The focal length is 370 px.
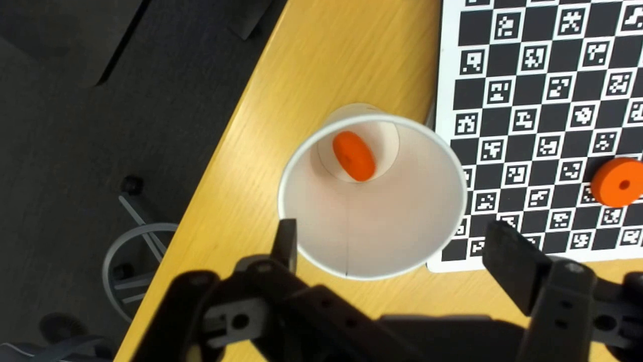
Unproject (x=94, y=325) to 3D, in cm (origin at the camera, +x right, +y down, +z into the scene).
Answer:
(-103.6, 64.5, 167.3)

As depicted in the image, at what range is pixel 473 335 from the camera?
0.090 m

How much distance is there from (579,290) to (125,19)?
1.145 feet

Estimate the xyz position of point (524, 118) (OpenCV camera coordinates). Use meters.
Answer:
(0.137, -0.044, 0.250)

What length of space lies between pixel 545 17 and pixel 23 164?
5.584 ft

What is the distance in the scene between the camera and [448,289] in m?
0.328

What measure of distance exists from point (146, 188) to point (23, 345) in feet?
2.327

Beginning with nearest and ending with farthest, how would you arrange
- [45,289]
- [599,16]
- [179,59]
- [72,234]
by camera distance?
1. [599,16]
2. [179,59]
3. [72,234]
4. [45,289]

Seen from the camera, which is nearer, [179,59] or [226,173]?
[226,173]

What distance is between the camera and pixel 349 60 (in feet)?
0.837

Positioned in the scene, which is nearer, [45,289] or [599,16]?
[599,16]

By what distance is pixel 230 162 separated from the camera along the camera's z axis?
0.288m

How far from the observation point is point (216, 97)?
126.0cm

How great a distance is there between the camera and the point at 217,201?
301 millimetres

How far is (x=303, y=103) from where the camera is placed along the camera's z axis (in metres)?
0.268

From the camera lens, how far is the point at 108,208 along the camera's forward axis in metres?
1.438

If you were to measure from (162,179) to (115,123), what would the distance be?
24.8 centimetres

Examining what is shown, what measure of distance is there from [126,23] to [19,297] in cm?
187.5

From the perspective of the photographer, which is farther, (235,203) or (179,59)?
(179,59)

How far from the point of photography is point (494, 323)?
0.310ft

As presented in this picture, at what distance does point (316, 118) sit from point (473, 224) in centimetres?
14.4

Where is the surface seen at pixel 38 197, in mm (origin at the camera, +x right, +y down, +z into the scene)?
(-1102, 54, 1429)

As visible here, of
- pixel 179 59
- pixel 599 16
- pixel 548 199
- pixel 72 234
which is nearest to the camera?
pixel 599 16
